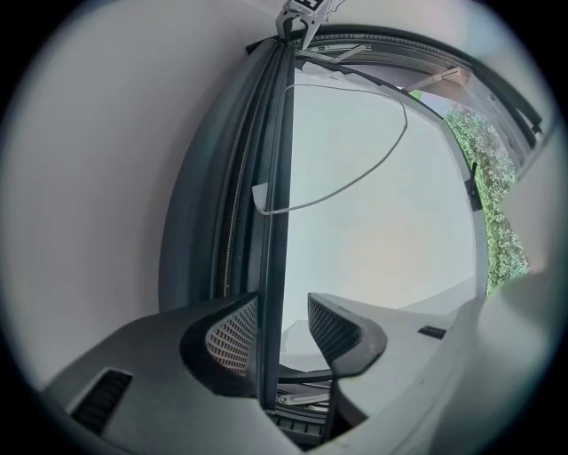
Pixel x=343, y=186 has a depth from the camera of 23.8 cm.
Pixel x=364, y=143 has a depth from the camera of 26.2 cm.
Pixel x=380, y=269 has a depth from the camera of 21.4 cm.
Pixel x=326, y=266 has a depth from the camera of 21.1 cm.
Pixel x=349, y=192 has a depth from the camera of 23.8 cm.
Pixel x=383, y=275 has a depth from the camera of 21.1 cm.
